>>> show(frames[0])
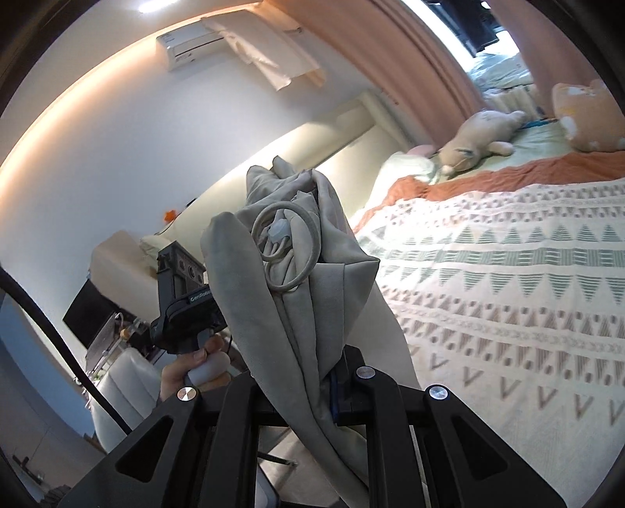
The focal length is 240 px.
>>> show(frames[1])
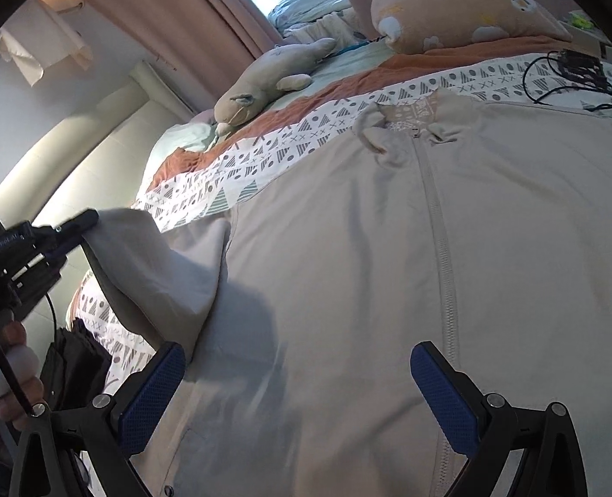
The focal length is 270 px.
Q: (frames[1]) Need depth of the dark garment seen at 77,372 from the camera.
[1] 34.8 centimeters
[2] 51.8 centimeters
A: [1] 34.8 centimeters
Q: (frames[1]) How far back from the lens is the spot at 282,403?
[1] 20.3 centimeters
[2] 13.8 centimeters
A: [1] 20.3 centimeters
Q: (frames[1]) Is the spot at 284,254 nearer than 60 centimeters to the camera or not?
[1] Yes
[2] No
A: [1] Yes
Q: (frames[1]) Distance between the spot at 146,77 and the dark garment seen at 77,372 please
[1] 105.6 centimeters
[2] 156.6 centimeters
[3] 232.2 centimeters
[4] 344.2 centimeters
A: [2] 156.6 centimeters
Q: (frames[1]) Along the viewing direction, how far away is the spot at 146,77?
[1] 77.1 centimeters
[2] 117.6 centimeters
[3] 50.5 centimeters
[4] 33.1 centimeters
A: [2] 117.6 centimeters
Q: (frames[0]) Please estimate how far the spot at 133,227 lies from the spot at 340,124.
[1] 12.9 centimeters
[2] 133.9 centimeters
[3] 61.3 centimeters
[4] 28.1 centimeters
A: [2] 133.9 centimeters
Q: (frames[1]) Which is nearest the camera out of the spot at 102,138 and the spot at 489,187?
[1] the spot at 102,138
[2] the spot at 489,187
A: [2] the spot at 489,187
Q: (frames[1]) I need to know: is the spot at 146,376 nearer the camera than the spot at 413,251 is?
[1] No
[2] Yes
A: [2] Yes
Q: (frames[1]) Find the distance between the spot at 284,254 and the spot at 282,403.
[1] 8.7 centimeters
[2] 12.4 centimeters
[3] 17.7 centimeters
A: [3] 17.7 centimeters
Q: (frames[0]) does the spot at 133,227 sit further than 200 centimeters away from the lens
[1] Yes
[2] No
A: [2] No
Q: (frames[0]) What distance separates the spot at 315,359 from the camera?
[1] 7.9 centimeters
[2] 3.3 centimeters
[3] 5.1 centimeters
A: [1] 7.9 centimeters
